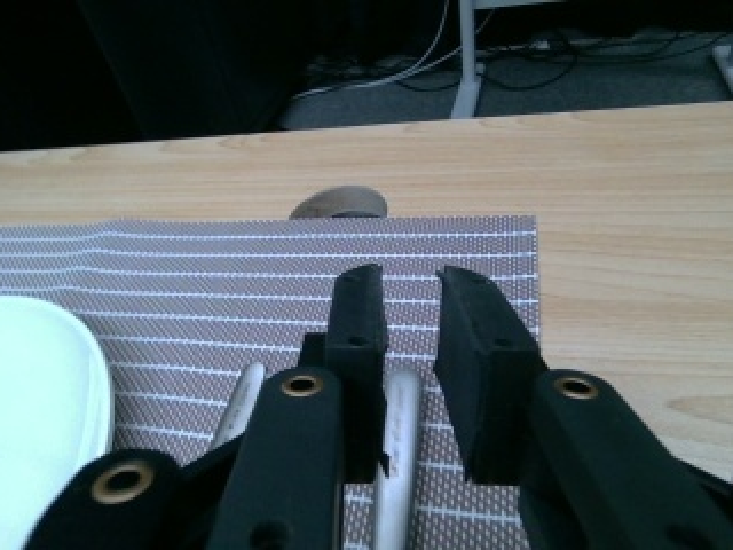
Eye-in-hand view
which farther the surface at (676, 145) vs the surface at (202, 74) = surface at (202, 74)
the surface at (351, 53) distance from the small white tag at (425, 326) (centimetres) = not in the image
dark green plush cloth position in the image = no dark green plush cloth visible
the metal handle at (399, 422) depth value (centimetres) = 16
